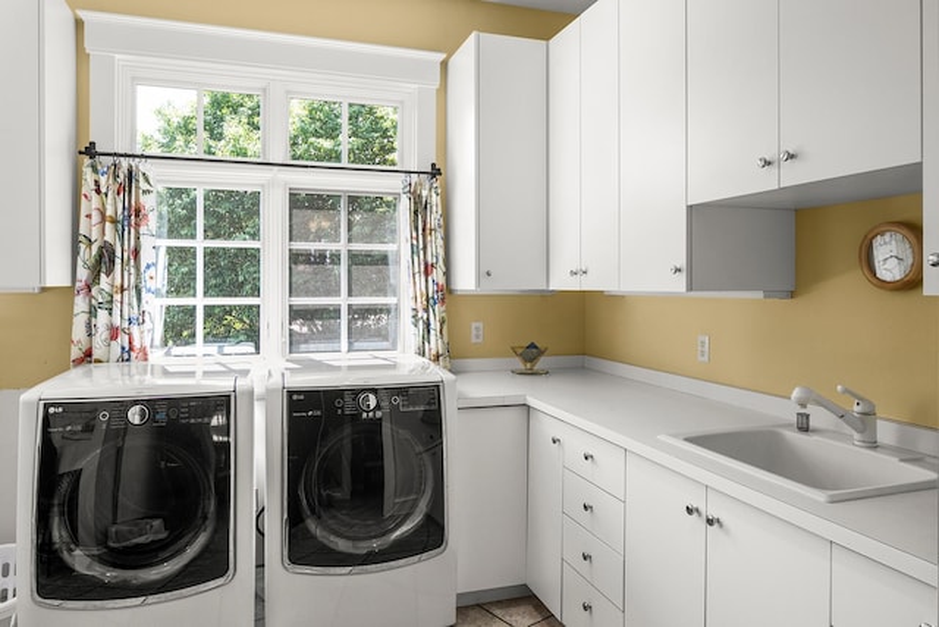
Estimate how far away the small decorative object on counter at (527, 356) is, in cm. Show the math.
Edges: (512, 349), (546, 349)
Actual size ~ 17.4 cm
Size in pixels = 546 - 512 = 34 px
Focal length ~ 650 px
Distance from the camera = focal length * actual size / size in pixels = 650 * 17.4 / 34 = 332.6 cm
